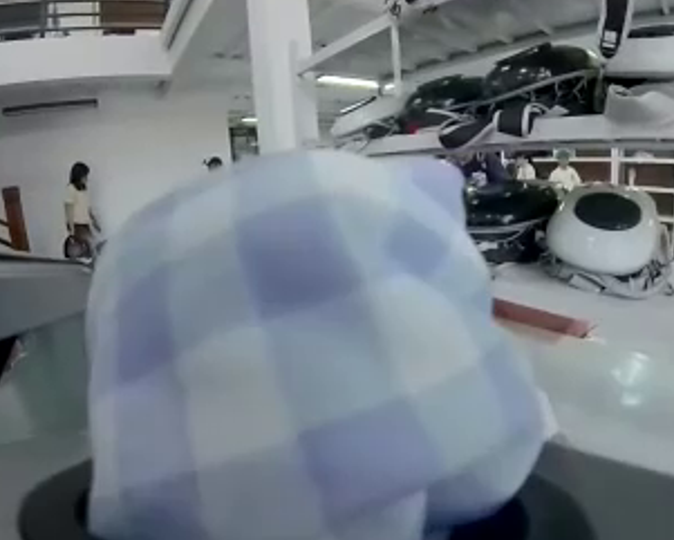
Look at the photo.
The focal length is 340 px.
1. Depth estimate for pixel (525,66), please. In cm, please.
73.1 cm.
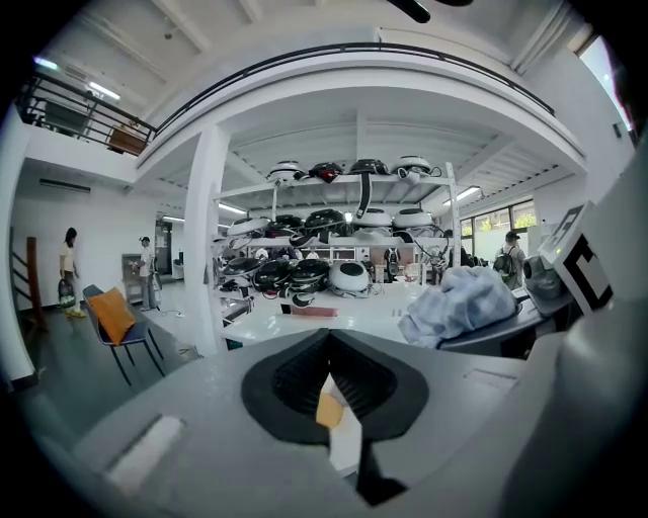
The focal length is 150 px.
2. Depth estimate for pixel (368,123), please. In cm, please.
139.7 cm.
